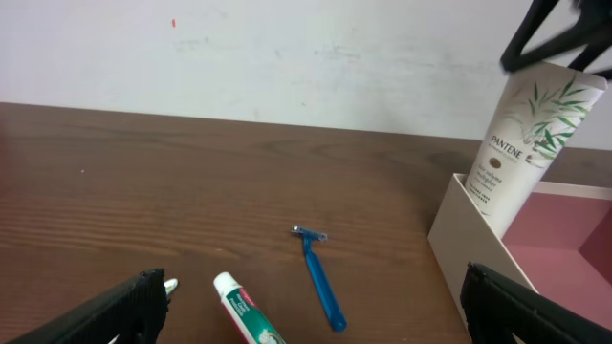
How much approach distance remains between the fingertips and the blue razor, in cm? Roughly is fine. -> Roughly 21 centimetres ahead of the tips.
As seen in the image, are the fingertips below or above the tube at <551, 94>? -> The fingertips appear below the tube at <551, 94> in the image.
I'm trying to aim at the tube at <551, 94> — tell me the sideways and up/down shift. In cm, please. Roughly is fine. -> The move is 18 centimetres right and 2 centimetres up.
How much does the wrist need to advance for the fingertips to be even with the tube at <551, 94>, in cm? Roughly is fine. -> Approx. 16 centimetres.
